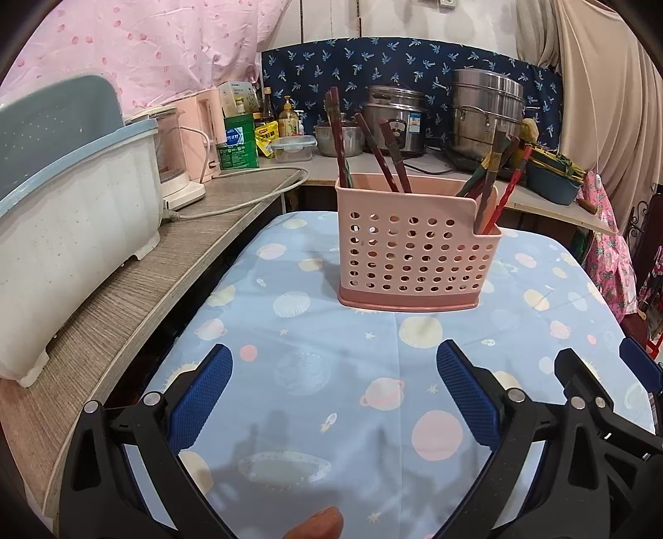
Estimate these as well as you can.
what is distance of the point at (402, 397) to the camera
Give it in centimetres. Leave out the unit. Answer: 20.7
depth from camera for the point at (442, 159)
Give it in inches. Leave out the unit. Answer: 33.5
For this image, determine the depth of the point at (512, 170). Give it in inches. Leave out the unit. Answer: 26.0
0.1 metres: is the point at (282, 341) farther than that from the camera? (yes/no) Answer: Yes
